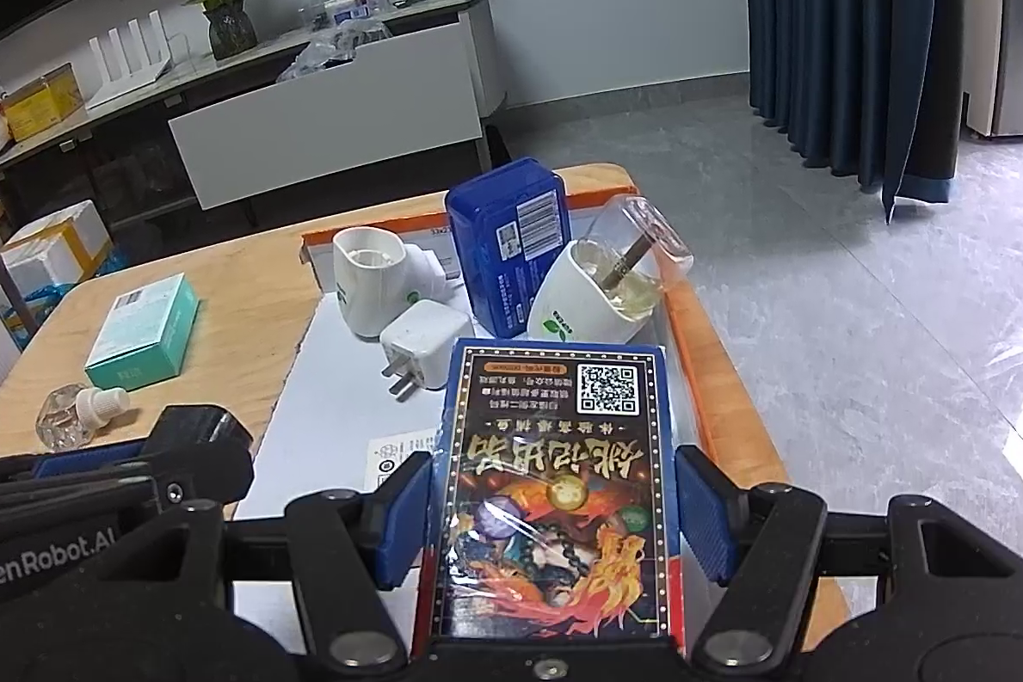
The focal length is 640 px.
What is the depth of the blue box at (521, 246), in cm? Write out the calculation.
Physical size ≈ 6.1 cm
Opposite edges: (461, 262), (569, 234)
Apparent size = √((569 - 461)² + (262 - 234)²) = 112 px
Depth = focal length × physical size / apparent size = 640 × 6.1 / 112 = 34.9 cm
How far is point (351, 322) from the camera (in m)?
0.38
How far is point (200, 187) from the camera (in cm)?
114.3
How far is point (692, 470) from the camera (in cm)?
12.4
